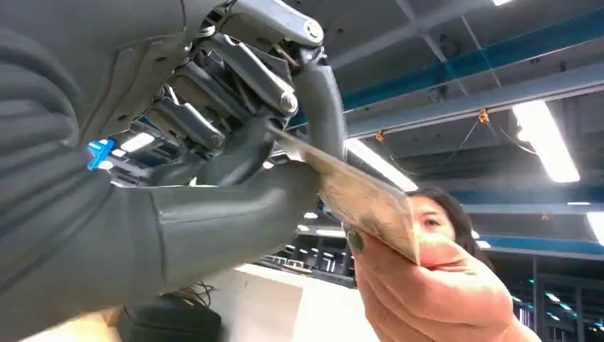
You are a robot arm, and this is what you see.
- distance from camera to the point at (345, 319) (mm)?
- about 431 millimetres
